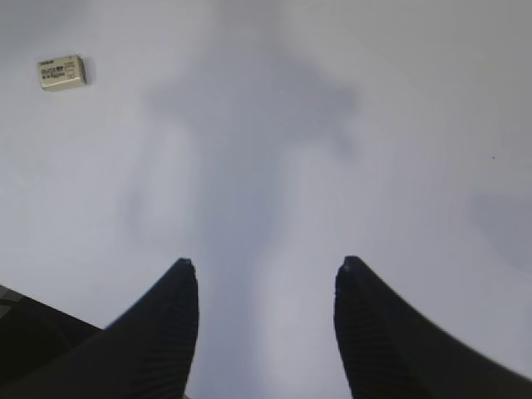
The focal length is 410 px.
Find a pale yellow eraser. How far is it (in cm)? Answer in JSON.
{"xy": [63, 72], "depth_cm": 32.7}
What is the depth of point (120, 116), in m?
0.338
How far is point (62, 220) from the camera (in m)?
0.337
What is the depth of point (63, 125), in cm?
33.8
